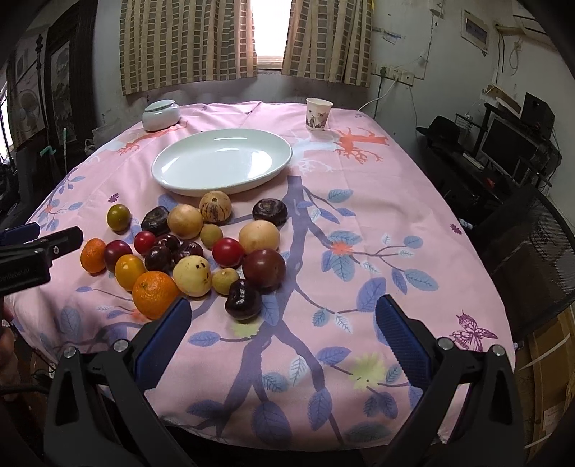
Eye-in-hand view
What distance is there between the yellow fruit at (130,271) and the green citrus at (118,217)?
11.5 centimetres
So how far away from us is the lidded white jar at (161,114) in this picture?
54.2 centimetres
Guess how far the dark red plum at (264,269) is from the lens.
19.8 centimetres
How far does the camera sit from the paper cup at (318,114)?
52.0 centimetres
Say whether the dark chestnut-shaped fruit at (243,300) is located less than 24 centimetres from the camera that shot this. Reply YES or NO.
YES
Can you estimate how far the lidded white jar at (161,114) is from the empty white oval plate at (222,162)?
39.3 centimetres
